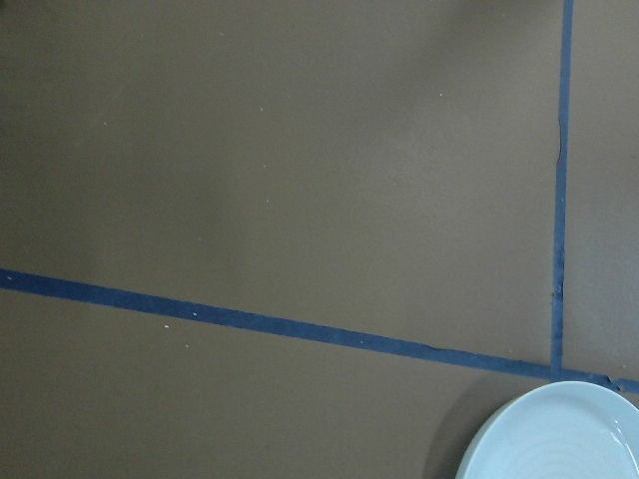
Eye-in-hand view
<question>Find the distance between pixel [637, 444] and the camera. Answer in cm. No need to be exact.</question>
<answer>Estimated at 33 cm.</answer>
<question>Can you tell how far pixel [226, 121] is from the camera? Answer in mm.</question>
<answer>288 mm.</answer>
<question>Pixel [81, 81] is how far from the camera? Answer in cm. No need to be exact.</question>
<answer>Maybe 27 cm.</answer>
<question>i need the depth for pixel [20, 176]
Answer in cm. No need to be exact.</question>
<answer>It's roughly 25 cm from the lens.</answer>
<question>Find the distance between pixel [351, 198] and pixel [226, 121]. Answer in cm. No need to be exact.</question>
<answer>About 9 cm apart.</answer>
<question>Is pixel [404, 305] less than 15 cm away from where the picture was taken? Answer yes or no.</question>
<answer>no</answer>
